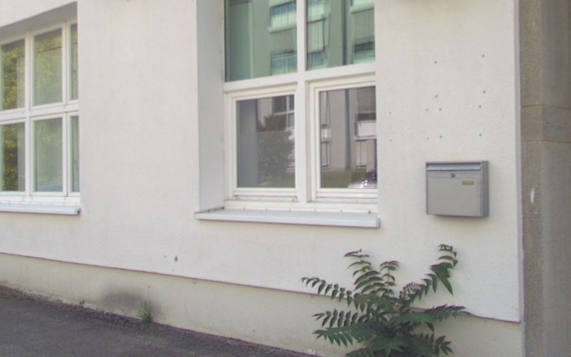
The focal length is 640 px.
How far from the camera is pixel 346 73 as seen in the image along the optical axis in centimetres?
488

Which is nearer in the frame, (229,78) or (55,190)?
(229,78)

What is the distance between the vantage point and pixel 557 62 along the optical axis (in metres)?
3.80

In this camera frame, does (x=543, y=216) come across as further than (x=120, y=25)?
No

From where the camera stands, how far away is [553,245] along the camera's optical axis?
12.2ft

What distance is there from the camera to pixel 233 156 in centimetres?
564

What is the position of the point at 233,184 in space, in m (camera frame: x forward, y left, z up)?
(5.64, 0.47, -0.05)

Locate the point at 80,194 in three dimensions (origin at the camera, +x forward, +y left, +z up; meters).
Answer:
(7.01, 2.29, -0.17)

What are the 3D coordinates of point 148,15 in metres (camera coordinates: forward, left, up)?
(5.74, 1.25, 1.44)

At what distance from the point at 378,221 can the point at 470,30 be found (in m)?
1.45

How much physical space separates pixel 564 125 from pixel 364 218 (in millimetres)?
1464

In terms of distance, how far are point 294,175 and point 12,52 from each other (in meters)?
5.16

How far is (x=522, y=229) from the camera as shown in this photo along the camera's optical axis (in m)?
3.73

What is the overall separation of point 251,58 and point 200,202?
55.2 inches

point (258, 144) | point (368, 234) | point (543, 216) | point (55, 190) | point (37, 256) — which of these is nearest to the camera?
point (543, 216)

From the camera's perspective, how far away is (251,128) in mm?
5883

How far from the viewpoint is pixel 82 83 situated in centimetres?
637

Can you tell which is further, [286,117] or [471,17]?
[286,117]

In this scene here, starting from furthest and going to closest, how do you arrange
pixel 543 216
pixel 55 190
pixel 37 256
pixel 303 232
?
pixel 55 190 → pixel 37 256 → pixel 303 232 → pixel 543 216

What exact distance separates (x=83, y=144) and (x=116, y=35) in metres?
1.96

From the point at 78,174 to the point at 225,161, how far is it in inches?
70.5

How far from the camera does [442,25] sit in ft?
13.1

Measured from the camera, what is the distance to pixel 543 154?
3.73m
